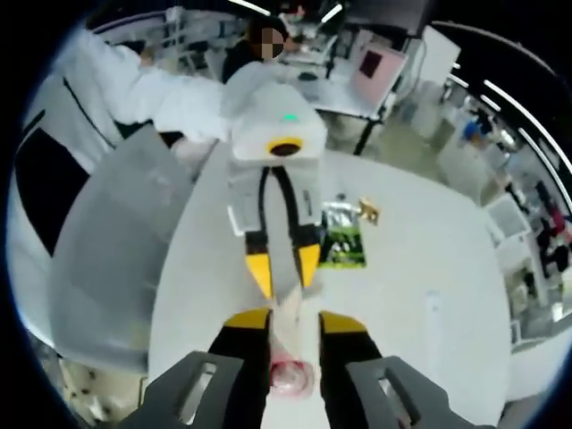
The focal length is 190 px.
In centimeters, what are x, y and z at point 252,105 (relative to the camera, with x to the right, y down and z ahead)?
(-3.0, -7.8, 10.6)

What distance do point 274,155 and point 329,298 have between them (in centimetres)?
27.5

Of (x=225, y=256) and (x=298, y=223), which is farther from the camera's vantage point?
(x=225, y=256)

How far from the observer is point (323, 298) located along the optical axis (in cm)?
32.3

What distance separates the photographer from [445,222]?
514mm

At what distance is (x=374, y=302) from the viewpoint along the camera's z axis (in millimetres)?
332

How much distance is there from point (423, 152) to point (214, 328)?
329.1 cm

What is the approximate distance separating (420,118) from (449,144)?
3.363ft

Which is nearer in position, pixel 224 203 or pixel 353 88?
pixel 224 203

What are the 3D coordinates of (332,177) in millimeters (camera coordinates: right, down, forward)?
(94, -125, 502)

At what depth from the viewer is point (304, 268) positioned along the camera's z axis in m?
0.18

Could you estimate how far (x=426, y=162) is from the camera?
2235mm

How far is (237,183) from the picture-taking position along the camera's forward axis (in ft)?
0.53

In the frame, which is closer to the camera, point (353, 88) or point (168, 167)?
point (168, 167)

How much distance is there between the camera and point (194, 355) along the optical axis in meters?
0.05

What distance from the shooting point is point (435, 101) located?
2.16 meters

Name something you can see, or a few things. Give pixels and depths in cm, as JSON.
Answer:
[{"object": "packet", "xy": [342, 246], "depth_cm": 38.5}]

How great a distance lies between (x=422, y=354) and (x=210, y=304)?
1.467ft
